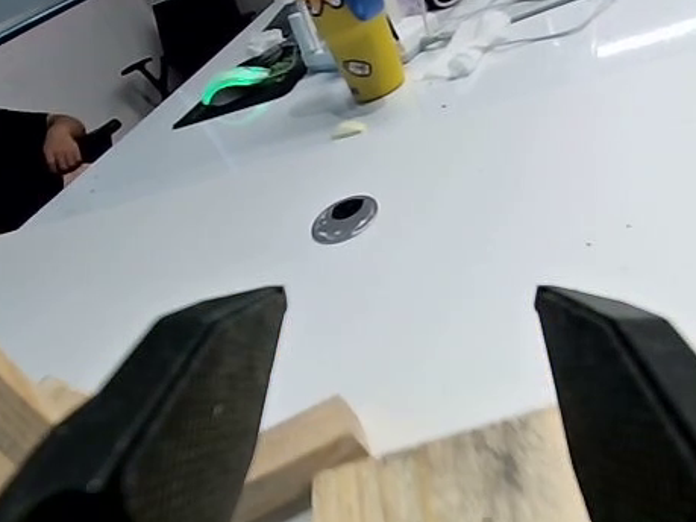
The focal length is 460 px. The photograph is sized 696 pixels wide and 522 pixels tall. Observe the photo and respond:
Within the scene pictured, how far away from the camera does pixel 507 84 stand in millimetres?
434

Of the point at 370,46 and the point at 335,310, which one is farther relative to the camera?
the point at 370,46

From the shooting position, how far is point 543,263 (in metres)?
0.25

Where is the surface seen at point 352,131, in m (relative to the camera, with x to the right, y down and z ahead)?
(0.006, -0.139, 0.507)

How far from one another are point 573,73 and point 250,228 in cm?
31.8

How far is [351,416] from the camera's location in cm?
19.8

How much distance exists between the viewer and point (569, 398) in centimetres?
8.0

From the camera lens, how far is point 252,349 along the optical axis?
0.275 ft

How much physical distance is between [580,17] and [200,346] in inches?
21.81

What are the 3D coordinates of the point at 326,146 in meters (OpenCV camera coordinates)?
(-0.022, -0.122, 0.507)

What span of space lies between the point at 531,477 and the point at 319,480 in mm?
83

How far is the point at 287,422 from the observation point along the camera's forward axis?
210mm

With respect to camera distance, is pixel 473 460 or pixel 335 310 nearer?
pixel 473 460

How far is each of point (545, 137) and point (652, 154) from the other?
0.08 metres

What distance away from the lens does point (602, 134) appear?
31.3 cm

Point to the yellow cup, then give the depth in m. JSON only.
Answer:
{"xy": [351, 22], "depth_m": 0.502}

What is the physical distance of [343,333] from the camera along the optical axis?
0.912 ft

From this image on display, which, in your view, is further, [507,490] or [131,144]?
[131,144]
